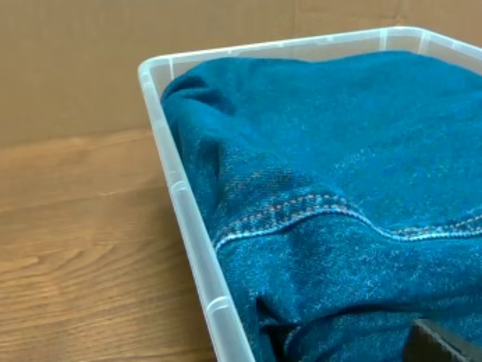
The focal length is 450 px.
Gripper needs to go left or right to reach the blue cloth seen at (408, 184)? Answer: Right.
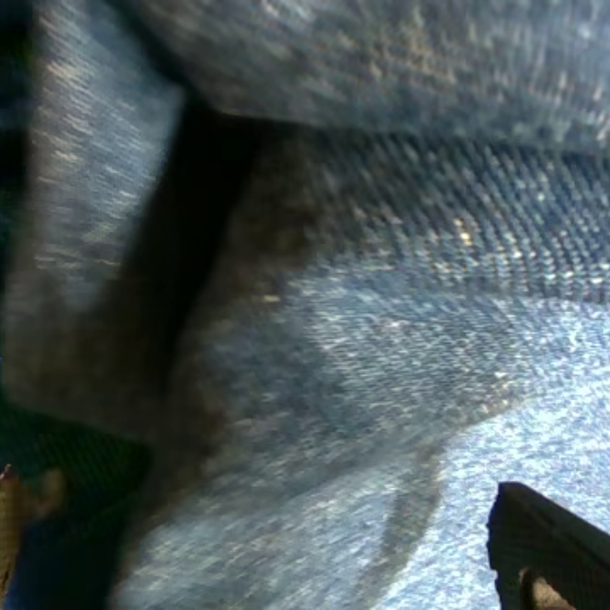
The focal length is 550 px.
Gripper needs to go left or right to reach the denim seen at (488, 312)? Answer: Right.
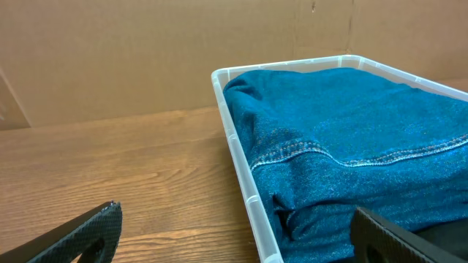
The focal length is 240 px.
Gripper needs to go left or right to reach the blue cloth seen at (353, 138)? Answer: Right.
